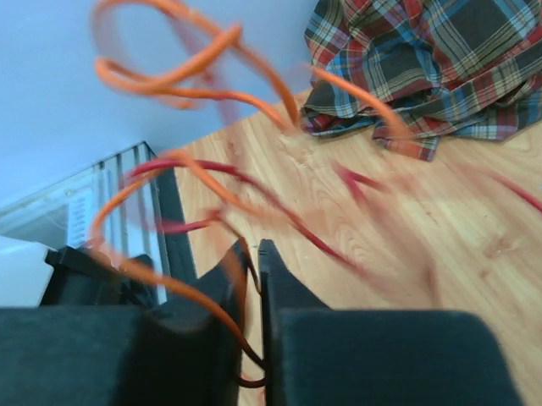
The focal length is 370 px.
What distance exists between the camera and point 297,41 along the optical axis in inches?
20.10

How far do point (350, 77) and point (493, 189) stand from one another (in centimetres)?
21.3

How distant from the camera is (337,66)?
458mm

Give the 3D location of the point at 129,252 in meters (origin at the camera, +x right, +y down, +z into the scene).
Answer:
(-0.176, 0.061, 0.450)

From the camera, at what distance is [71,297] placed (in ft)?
0.86

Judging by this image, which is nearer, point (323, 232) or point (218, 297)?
point (218, 297)

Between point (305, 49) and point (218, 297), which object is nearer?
point (218, 297)

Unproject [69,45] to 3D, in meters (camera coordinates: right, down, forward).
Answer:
(-0.246, -0.193, 0.439)

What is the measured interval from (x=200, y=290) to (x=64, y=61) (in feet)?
1.56

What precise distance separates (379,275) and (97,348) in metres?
0.34

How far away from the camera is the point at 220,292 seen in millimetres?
89

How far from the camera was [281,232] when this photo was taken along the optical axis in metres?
0.41

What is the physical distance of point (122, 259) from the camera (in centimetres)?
44.2

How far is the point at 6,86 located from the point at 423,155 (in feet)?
1.68

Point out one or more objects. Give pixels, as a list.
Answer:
- orange cable (169, 283)

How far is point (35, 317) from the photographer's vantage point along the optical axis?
3.3cm

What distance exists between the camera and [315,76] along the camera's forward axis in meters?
0.52

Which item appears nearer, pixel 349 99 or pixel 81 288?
pixel 81 288
